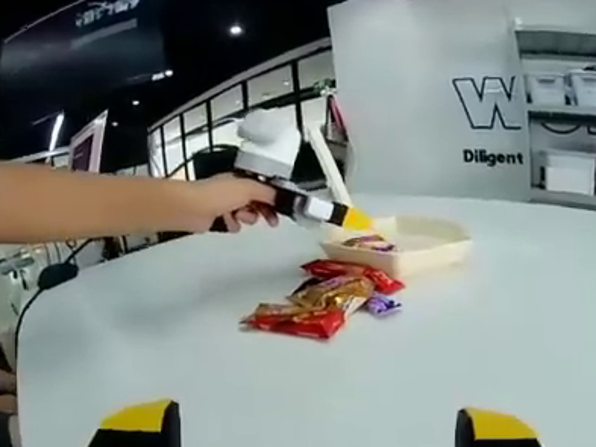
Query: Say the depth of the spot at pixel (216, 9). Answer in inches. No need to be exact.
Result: about 109 in
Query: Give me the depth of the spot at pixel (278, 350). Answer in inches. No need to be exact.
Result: about 9 in
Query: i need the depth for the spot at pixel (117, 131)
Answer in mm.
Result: about 2273 mm
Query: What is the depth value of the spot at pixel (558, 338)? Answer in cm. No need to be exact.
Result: about 17 cm
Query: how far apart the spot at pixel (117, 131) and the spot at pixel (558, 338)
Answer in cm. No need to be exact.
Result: about 283 cm
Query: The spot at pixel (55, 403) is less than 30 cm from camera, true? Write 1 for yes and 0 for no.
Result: 1
